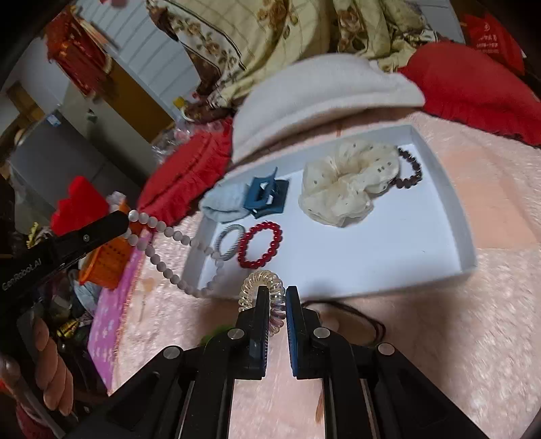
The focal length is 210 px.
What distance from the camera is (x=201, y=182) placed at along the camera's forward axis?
0.382m

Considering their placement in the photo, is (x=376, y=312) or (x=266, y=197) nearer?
(x=376, y=312)

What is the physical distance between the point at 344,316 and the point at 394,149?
0.631 feet

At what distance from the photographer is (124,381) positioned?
0.879 ft

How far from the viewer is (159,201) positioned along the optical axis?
41.9 cm

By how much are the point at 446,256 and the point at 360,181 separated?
0.375 ft

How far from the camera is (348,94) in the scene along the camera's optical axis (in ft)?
0.832

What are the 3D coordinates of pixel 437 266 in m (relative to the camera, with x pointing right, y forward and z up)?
(0.145, 0.140, -0.023)

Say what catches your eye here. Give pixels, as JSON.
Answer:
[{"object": "red bead bracelet", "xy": [260, 244]}, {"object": "white tray", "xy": [468, 236]}]

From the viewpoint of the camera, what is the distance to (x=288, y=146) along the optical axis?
37.0cm

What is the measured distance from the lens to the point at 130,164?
1.381m

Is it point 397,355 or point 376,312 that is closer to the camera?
point 397,355

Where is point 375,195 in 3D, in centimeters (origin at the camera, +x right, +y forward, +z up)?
(11.6, 21.2, 5.0)

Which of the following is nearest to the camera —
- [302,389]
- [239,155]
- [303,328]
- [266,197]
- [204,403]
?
[204,403]

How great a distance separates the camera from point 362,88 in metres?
0.238

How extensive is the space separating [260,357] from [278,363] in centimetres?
12.7

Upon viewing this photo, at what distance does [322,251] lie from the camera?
0.215 m

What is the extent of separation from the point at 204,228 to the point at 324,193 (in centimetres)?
20.0
